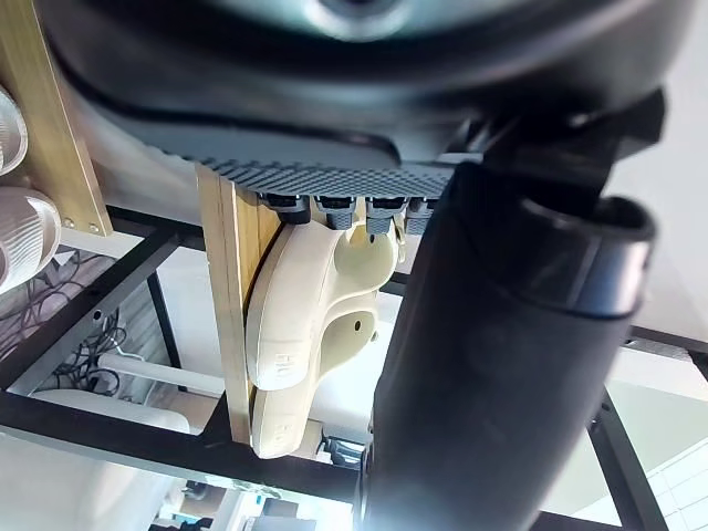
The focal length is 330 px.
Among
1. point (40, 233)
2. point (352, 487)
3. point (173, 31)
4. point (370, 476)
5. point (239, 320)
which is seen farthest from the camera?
point (40, 233)

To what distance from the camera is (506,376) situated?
0.04 metres

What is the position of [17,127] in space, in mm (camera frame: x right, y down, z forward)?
(-334, -147, 305)

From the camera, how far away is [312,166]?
0.06 meters

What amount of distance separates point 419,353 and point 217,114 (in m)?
0.04

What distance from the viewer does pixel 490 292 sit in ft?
0.14

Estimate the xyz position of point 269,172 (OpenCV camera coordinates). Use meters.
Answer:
(-0.020, -0.023, 0.068)

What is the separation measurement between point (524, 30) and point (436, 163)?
20 millimetres

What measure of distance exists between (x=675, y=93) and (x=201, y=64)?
38.1 centimetres

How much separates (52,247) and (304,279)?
395 millimetres

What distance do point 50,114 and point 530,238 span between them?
0.45m

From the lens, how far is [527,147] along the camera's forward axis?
0.04 m

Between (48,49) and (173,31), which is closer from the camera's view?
(173,31)

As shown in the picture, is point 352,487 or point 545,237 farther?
point 352,487

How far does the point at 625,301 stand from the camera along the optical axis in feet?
0.14

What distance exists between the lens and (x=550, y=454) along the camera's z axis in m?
0.05

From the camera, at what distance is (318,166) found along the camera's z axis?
62 millimetres

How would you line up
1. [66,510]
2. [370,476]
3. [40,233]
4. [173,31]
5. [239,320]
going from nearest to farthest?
[173,31] → [370,476] → [239,320] → [40,233] → [66,510]

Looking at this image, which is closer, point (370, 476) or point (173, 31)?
point (173, 31)

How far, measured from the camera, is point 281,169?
6.7 centimetres

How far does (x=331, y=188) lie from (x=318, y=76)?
3.4cm

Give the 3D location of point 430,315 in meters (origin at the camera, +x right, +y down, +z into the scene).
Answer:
(0.009, 0.005, 0.048)

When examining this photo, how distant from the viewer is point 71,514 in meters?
0.72
